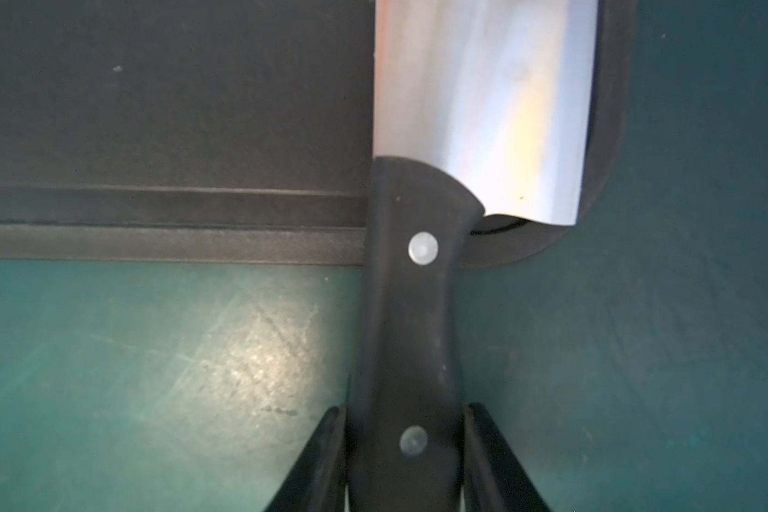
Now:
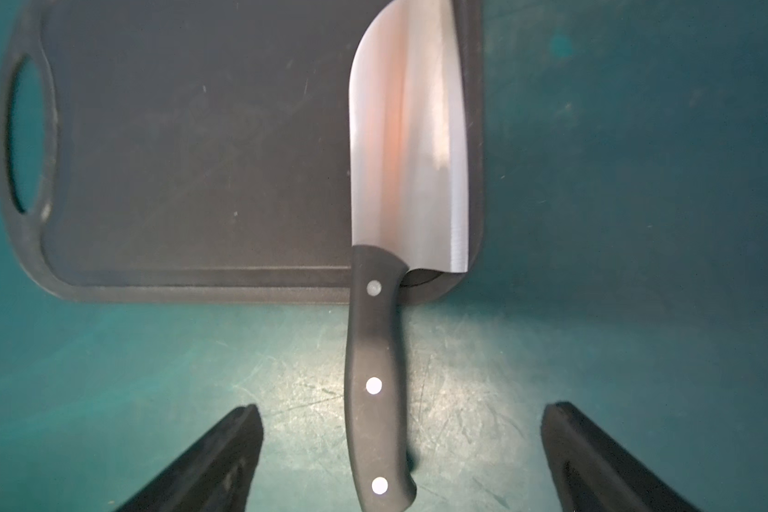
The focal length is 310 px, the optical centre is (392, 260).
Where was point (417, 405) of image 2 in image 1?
hidden
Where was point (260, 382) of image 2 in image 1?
[188, 408]
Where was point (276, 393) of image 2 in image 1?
[221, 427]
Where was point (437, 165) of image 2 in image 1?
[549, 6]
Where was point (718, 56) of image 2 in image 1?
out of view
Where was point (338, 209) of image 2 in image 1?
[346, 78]
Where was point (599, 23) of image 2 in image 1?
out of view
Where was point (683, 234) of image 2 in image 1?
out of view
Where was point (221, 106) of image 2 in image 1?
out of view
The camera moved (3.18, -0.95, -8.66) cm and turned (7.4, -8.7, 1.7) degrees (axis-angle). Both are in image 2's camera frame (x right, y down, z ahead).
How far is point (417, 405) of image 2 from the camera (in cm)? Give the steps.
Match in image 1: hidden, so can't triangulate
Estimated depth ~ 17.9 cm
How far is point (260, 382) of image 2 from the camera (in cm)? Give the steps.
Match in image 1: (188, 408)
Lens distortion: small, but non-square pixels can throw off triangulation
Estimated depth ~ 18.9 cm
